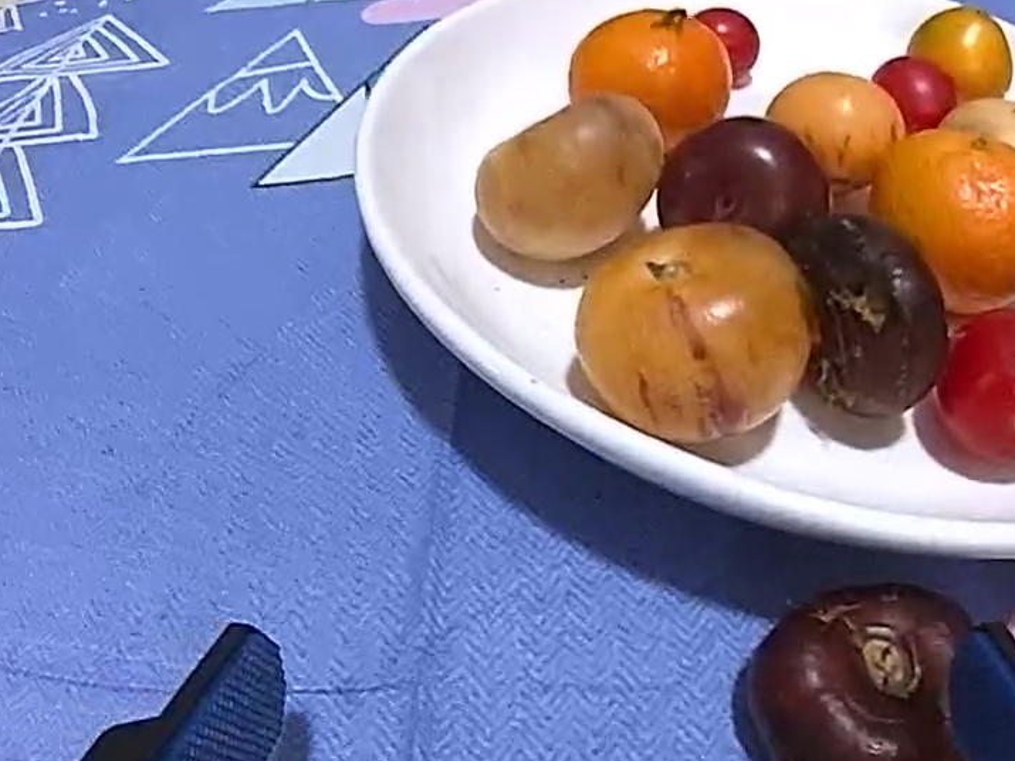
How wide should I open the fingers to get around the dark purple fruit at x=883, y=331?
around 0.024m
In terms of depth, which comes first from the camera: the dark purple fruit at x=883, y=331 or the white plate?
the dark purple fruit
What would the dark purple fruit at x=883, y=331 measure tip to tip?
around 0.039m
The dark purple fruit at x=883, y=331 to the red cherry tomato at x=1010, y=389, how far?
around 0.029m
